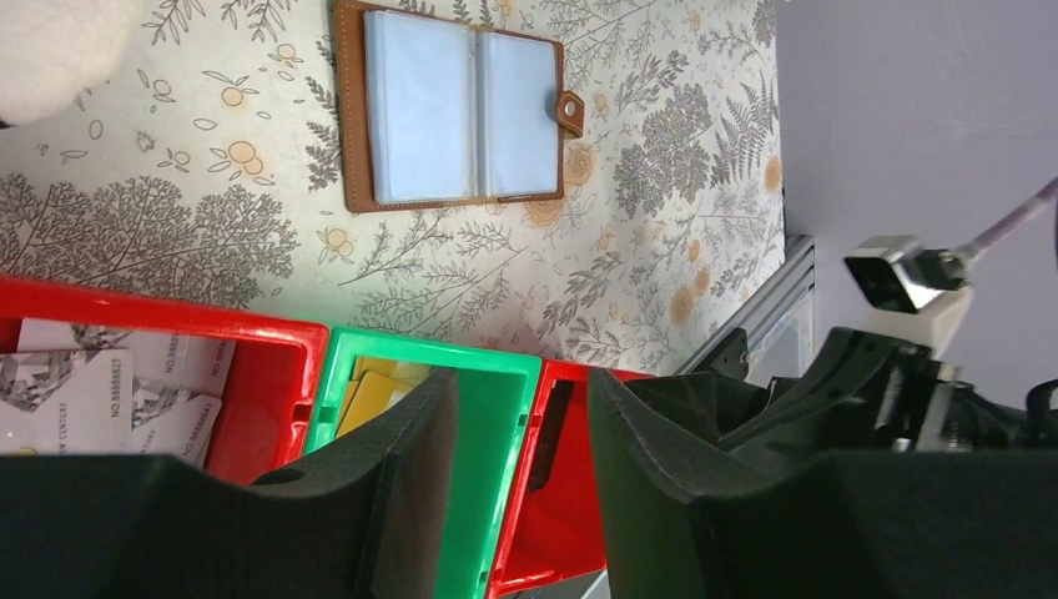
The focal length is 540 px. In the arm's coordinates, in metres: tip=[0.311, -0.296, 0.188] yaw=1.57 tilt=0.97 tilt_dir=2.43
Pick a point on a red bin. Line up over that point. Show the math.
Red bin: pixel (277, 361)
Going straight down, the gripper lands at: (292, 291)
Error right in the picture ≈ -0.029 m
Error up in the picture ≈ -0.017 m
Picture right, in the arm's axes = (cos(yaw), sin(yaw)) = (cos(1.57), sin(1.57)) = (0.001, 1.000)
Picture up, in the arm's axes = (-sin(yaw), cos(yaw)) = (-1.000, 0.001)
Move = error right · picture right + error up · picture up = -0.029 · (0.001, 1.000) + (-0.017) · (-1.000, 0.001) = (0.017, -0.029) m
Goal = tip + move = (0.311, -0.296) + (0.017, -0.029) = (0.328, -0.325) m
Length of the move = √(0.017² + (-0.029)²) = 0.034 m
Lined up to begin with (within 0.02 m)? 0.034 ≥ 0.02, so no
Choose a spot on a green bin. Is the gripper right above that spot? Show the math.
Green bin: pixel (461, 570)
Going straight down, the gripper lands at: (292, 291)
Error right in the picture ≈ 0.054 m
Error up in the picture ≈ -0.154 m
Picture right, in the arm's axes = (cos(yaw), sin(yaw)) = (cos(1.57), sin(1.57)) = (0.001, 1.000)
Picture up, in the arm's axes = (-sin(yaw), cos(yaw)) = (-1.000, 0.001)
Move = error right · picture right + error up · picture up = 0.054 · (0.001, 1.000) + (-0.154) · (-1.000, 0.001) = (0.154, 0.054) m
Goal = tip + move = (0.311, -0.296) + (0.154, 0.054) = (0.465, -0.242) m
Length of the move = √(0.154² + 0.054²) = 0.163 m
Lined up (within 0.02 m)? 0.163 ≥ 0.02, so no
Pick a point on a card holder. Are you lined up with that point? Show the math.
Card holder: pixel (500, 134)
Going straight down, the gripper lands at: (292, 291)
Error right in the picture ≈ 0.128 m
Error up in the picture ≈ 0.086 m
Picture right, in the arm's axes = (cos(yaw), sin(yaw)) = (cos(1.57), sin(1.57)) = (0.001, 1.000)
Picture up, in the arm's axes = (-sin(yaw), cos(yaw)) = (-1.000, 0.001)
Move = error right · picture right + error up · picture up = 0.128 · (0.001, 1.000) + 0.086 · (-1.000, 0.001) = (-0.086, 0.128) m
Goal = tip + move = (0.311, -0.296) + (-0.086, 0.128) = (0.225, -0.168) m
Length of the move = √((-0.086)² + 0.128²) = 0.154 m
Lined up (within 0.02 m)? 0.154 ≥ 0.02, so no
